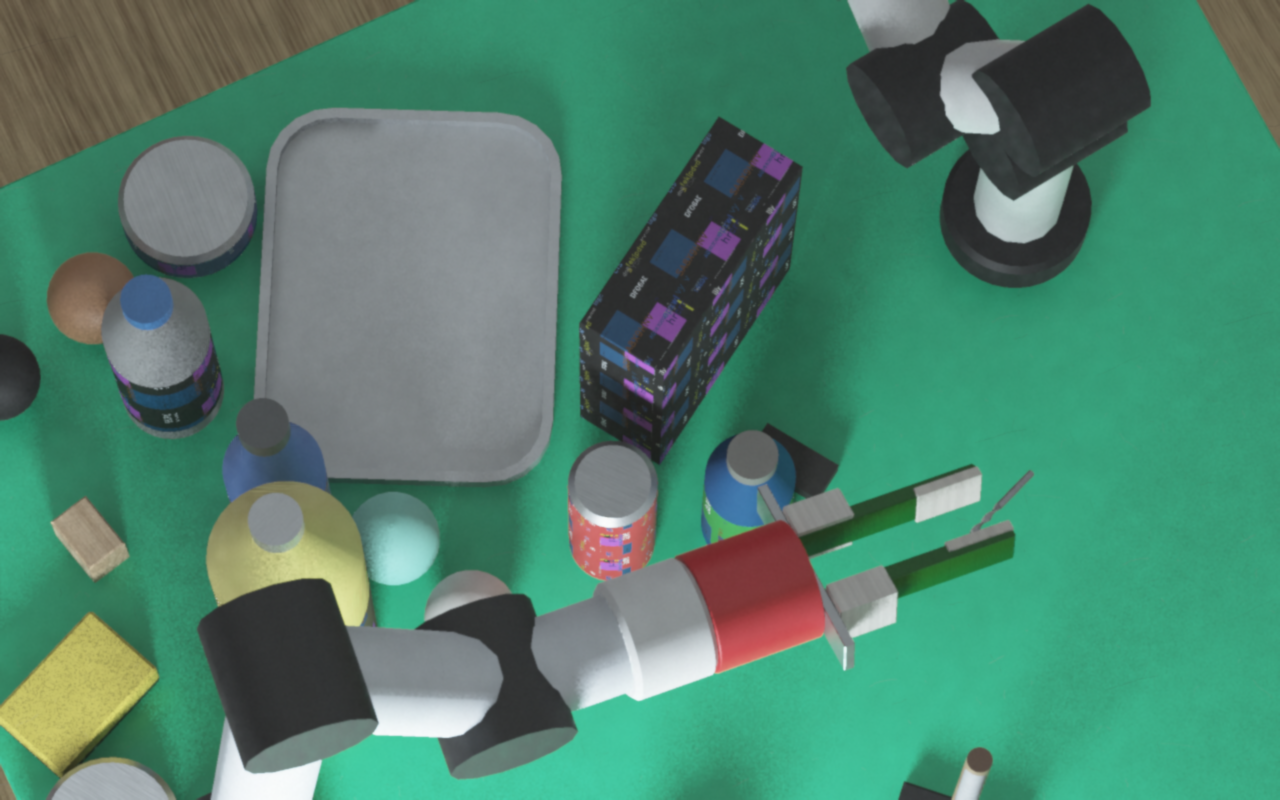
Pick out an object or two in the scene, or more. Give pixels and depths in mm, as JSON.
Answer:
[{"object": "tray", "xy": [412, 293], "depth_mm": 2878}, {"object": "can", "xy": [187, 207], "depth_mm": 2860}]

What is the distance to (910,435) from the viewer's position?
9.376ft

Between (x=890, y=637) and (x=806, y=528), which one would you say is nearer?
(x=806, y=528)

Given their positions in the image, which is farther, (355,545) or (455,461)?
(455,461)

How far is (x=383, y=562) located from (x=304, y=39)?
3.387 feet

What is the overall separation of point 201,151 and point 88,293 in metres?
0.121

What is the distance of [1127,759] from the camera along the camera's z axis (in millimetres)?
2799

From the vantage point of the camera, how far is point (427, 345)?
286.9 cm

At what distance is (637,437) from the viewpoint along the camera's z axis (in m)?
2.823

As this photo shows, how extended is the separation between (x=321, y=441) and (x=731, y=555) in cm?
49.2

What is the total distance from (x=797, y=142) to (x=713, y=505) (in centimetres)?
28.9

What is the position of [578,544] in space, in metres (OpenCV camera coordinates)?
(-0.037, 0.087, 2.778)

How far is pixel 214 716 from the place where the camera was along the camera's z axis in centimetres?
280.2

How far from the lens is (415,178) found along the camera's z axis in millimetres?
2901

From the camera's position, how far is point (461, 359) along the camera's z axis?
2.866 meters

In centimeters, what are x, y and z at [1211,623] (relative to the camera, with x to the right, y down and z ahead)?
(35.1, 13.7, 282.5)

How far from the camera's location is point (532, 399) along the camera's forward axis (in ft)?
9.380

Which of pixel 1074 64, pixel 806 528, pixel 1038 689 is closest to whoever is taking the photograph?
pixel 806 528
